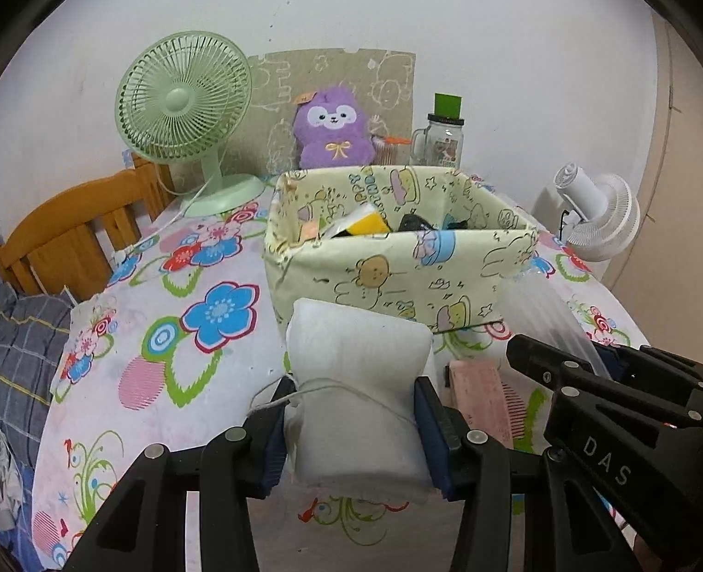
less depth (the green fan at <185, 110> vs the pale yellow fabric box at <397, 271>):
The pale yellow fabric box
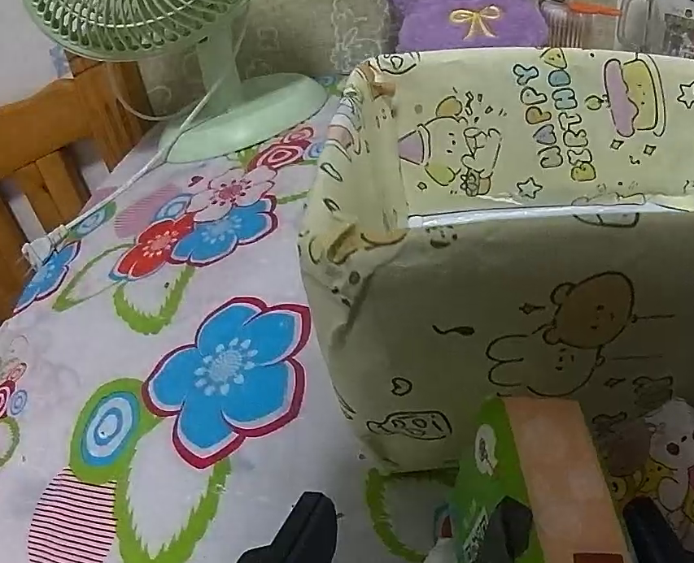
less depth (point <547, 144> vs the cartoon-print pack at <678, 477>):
The cartoon-print pack at <678, 477>
